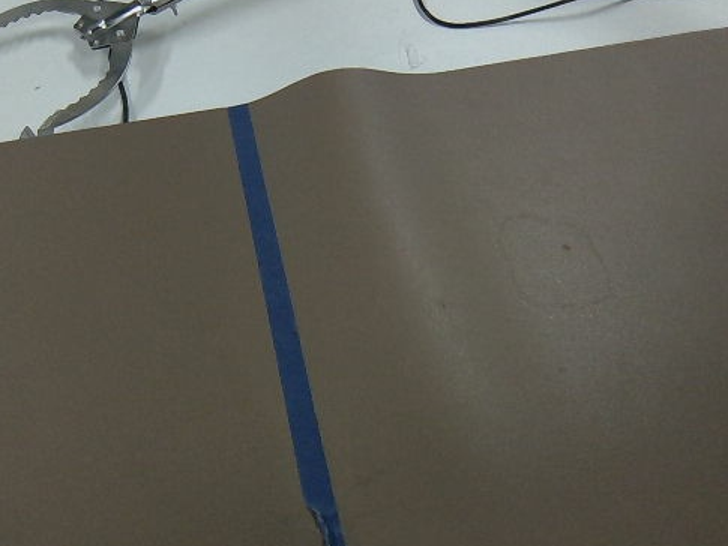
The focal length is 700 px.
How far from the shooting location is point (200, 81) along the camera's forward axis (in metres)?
0.50

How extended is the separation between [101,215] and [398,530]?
0.18 metres

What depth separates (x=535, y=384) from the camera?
0.841 feet

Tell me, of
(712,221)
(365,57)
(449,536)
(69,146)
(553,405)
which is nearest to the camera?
(449,536)

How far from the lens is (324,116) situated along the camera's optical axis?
331 mm

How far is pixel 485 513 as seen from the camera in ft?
0.75

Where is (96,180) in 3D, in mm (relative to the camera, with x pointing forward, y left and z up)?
(312, 119, 41)

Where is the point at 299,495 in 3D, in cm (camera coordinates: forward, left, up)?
(23.2, 2.2, -7.5)

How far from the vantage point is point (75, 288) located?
0.915ft

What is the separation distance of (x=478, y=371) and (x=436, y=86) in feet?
0.51

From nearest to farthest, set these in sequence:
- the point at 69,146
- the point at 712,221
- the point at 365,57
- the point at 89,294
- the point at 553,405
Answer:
the point at 553,405 → the point at 89,294 → the point at 712,221 → the point at 69,146 → the point at 365,57

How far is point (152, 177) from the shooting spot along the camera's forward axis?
12.35 inches

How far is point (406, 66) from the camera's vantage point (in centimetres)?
51.7

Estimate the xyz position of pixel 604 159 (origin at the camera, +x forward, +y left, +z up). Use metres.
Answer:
(0.322, -0.109, 0.051)

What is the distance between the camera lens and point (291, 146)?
324 millimetres

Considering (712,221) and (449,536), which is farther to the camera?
(712,221)

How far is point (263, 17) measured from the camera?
21.53 inches

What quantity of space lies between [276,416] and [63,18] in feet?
1.42

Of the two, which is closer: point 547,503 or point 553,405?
point 547,503

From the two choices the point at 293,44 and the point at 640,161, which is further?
the point at 293,44

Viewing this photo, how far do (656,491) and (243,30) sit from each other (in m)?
0.44

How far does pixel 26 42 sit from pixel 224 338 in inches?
15.09

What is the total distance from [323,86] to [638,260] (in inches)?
6.45
